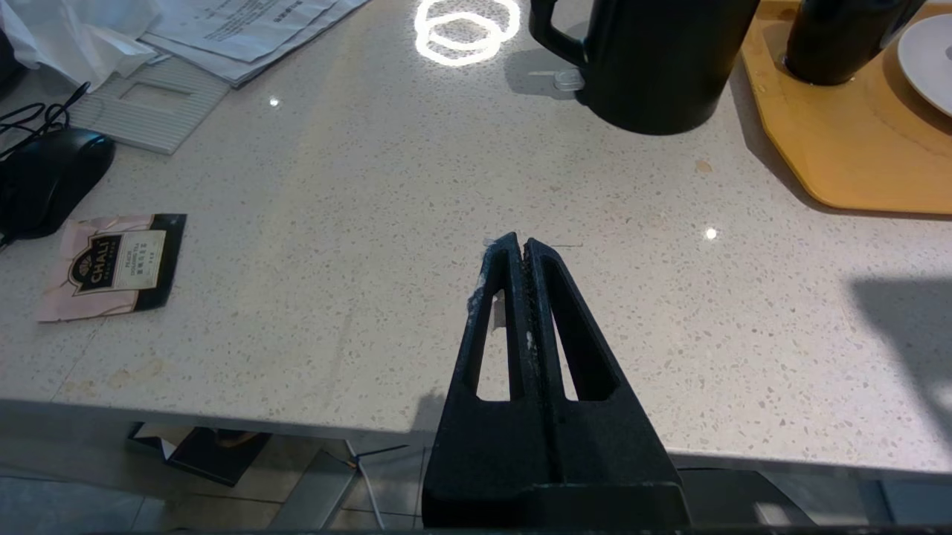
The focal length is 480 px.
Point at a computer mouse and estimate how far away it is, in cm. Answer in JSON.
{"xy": [57, 166], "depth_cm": 39.8}
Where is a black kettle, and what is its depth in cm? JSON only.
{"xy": [652, 58], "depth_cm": 37.9}
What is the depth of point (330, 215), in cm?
39.2
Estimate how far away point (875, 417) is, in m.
0.294
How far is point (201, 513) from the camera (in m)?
1.036
